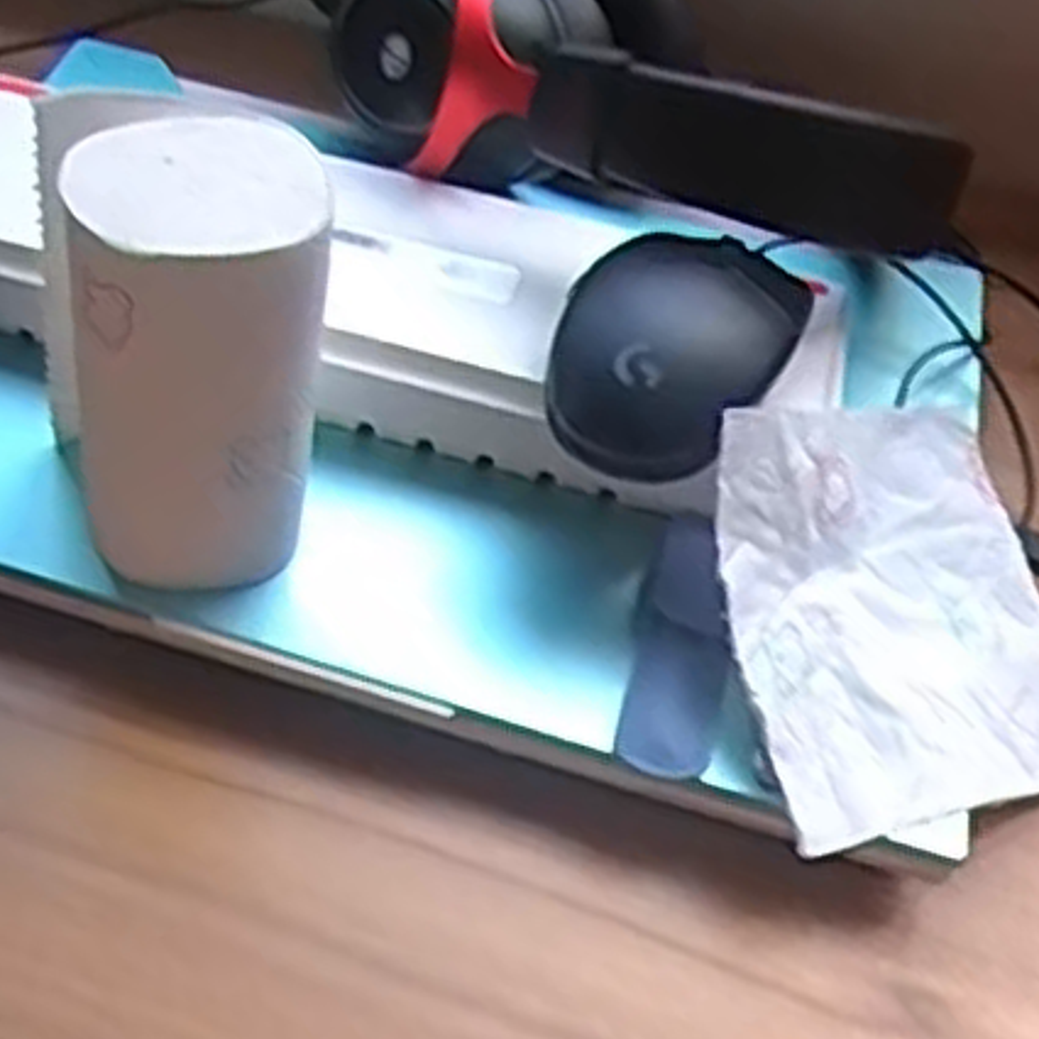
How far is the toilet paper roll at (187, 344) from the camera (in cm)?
38.5
